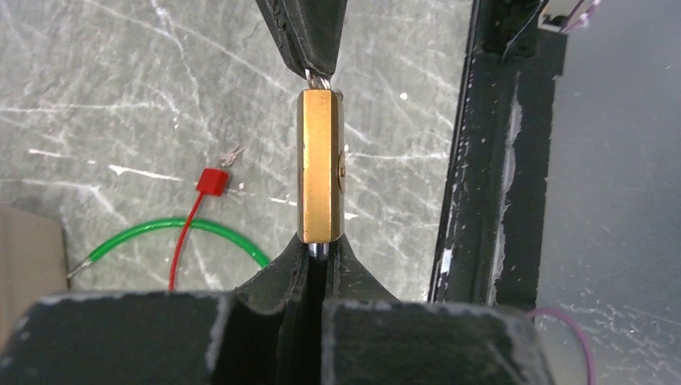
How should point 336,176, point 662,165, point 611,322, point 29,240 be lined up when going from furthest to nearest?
1. point 662,165
2. point 611,322
3. point 29,240
4. point 336,176

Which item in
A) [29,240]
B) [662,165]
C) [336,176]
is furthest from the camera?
[662,165]

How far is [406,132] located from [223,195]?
250 millimetres

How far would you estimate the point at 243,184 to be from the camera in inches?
17.47

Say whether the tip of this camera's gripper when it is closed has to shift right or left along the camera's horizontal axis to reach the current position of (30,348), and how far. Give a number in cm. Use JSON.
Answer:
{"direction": "left", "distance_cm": 2.2}

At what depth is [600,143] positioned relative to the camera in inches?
17.74

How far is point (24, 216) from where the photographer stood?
372 millimetres

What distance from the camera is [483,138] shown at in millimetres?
453

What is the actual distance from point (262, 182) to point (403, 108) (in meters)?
0.210

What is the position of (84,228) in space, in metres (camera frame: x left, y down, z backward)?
(0.322, 0.042, -0.433)

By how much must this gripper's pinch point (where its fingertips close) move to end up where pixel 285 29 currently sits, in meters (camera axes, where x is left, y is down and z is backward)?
(0.011, -0.070, 0.039)

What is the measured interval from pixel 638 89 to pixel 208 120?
581 millimetres

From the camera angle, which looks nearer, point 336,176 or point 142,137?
point 336,176

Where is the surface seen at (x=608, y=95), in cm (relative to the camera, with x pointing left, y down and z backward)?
(-36.3, -13.4, -46.3)

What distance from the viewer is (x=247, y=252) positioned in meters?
0.422

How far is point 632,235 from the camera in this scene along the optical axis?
1.407 feet

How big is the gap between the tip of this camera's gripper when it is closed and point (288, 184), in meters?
0.302

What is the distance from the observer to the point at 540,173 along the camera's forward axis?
44.2 cm

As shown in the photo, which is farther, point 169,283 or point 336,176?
point 169,283

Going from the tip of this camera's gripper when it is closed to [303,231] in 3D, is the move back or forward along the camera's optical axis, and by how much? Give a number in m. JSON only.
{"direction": "back", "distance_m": 0.048}

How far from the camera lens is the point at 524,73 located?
469mm

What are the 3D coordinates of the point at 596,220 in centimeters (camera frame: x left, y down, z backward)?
(-32.3, 3.3, -43.2)

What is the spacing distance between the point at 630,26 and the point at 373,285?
0.621 m

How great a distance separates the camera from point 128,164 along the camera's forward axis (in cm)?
44.9

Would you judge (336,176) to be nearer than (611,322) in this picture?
Yes

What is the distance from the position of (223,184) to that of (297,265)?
0.352 m

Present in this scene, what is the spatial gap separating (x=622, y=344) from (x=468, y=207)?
0.778 ft
